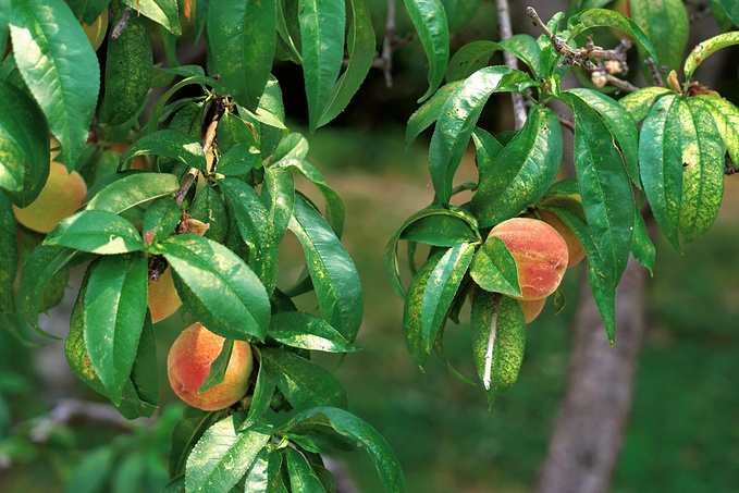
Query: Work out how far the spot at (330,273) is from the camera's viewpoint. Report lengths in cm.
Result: Somewhere near 85.9 centimetres.
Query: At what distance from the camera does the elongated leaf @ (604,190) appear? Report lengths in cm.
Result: 81.2 centimetres, roughly.
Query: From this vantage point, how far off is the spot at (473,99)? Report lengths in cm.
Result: Approximately 82.0 centimetres.
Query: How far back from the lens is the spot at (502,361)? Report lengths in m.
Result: Maybe 0.849 metres.
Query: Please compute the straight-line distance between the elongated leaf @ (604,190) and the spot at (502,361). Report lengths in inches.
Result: It comes to 5.5 inches.
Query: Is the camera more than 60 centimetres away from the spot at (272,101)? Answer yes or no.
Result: Yes
